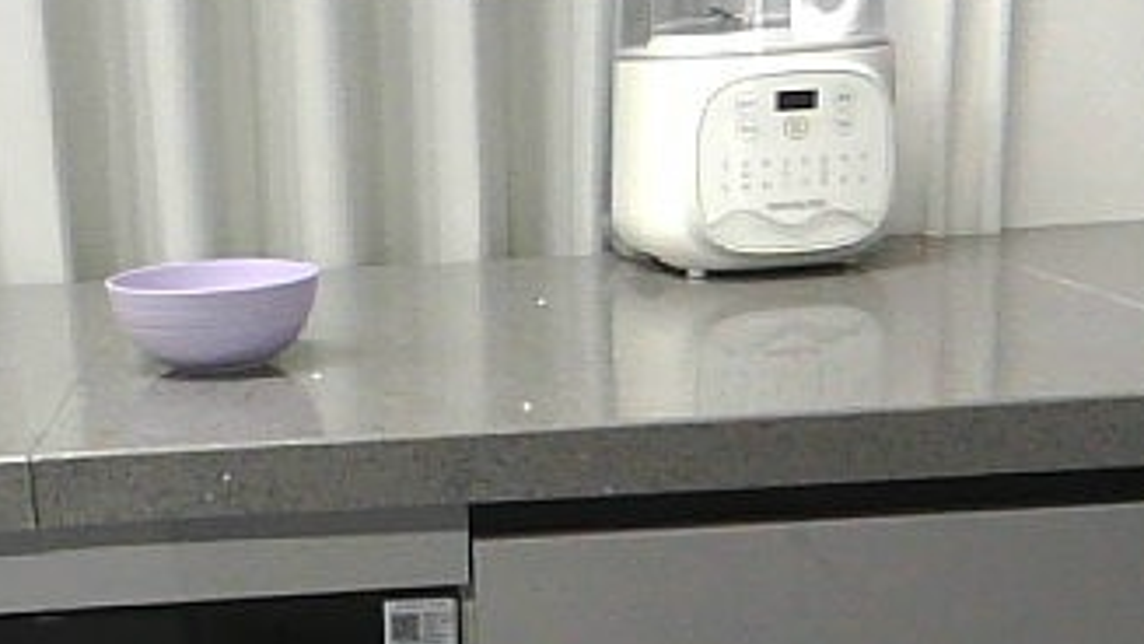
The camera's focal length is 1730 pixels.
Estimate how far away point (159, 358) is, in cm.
104.8
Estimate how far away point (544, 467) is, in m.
0.890
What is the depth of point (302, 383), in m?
1.016
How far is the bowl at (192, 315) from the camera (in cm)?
103.1
